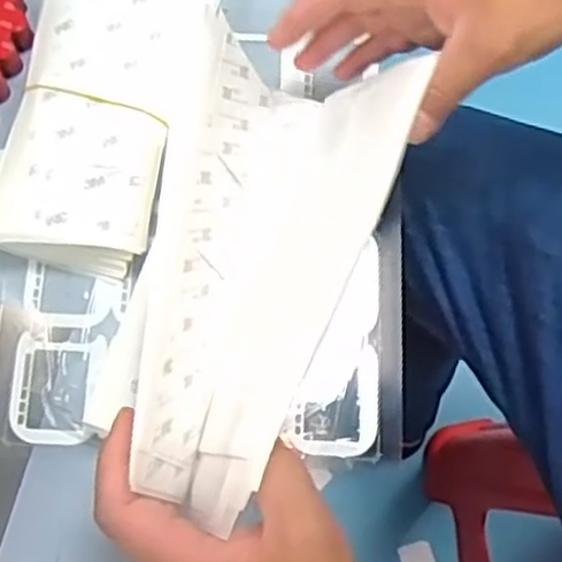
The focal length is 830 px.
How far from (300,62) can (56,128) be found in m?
0.146

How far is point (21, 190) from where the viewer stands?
46.5 centimetres

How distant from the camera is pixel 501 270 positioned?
0.530m

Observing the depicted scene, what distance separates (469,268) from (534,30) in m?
0.198

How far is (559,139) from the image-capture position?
57.2cm

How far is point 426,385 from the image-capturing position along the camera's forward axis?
84.5cm

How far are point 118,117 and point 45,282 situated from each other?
0.106 m

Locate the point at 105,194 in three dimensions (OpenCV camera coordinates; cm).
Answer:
(-9.9, -4.9, 46.3)

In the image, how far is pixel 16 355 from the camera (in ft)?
1.548

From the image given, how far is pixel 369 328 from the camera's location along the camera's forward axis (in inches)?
18.99

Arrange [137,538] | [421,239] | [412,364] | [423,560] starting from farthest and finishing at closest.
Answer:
[423,560], [412,364], [421,239], [137,538]

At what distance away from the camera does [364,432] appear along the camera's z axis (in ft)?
1.537

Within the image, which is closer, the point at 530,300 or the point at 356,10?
the point at 356,10

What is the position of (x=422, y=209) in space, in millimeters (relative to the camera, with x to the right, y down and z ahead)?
(97, -49, 569)

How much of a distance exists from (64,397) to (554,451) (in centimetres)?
28.6

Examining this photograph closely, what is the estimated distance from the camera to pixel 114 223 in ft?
1.507

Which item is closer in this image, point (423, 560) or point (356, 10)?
point (356, 10)

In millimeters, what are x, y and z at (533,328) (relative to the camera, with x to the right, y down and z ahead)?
(153, 28, 504)

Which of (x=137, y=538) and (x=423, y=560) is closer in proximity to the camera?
(x=137, y=538)

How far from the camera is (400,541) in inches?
39.52

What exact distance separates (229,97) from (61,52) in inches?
5.32

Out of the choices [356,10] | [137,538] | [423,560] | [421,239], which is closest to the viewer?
[137,538]

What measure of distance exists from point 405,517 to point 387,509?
0.023 metres
